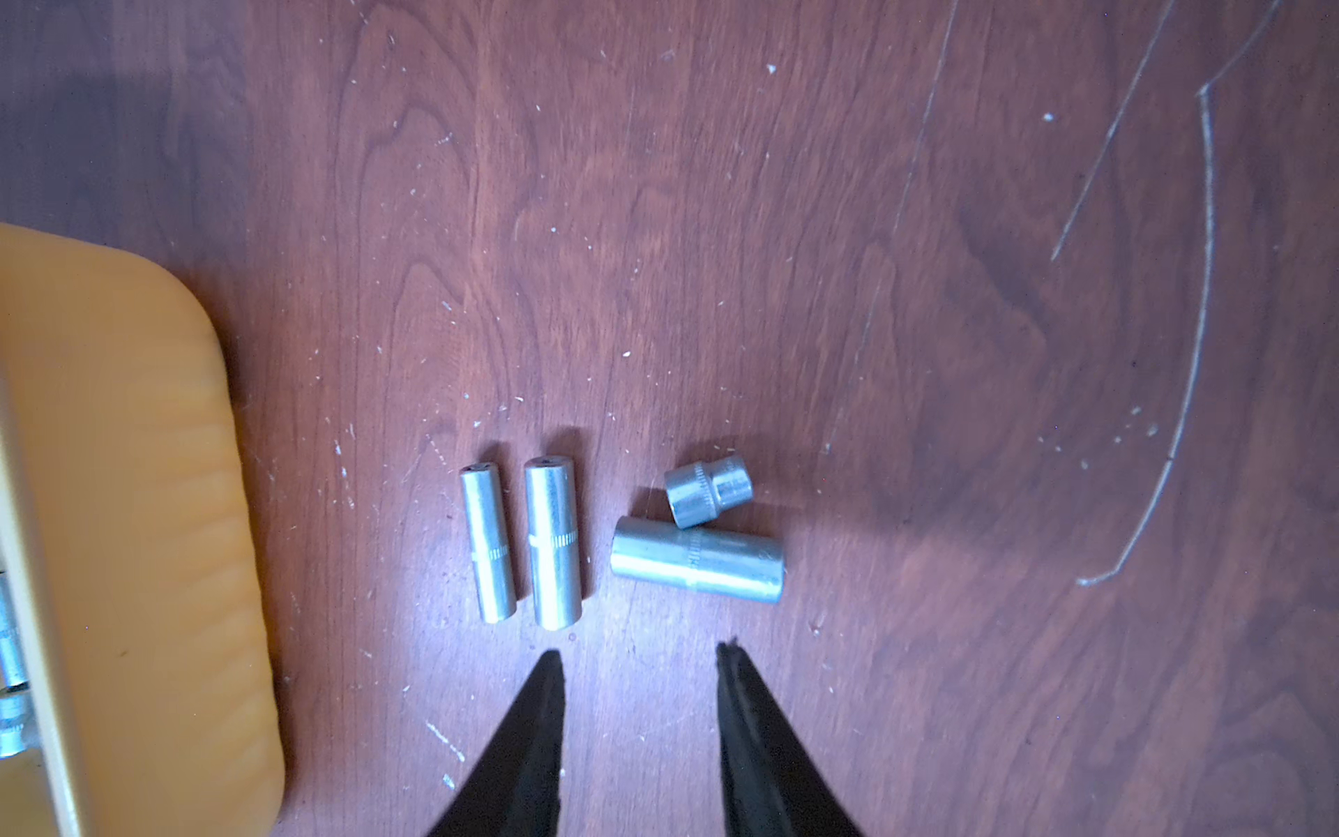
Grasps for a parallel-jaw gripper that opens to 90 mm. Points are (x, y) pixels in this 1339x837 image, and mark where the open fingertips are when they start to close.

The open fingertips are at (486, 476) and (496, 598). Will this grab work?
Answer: No

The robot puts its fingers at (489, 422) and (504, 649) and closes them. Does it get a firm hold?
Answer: Yes

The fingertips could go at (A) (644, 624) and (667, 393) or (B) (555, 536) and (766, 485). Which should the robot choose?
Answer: A

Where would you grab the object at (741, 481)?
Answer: [[695, 612], [700, 412]]

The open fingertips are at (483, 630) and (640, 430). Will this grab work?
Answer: No

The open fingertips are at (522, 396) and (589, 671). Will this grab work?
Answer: Yes

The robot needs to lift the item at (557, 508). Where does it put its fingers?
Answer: [[552, 389], [566, 674]]

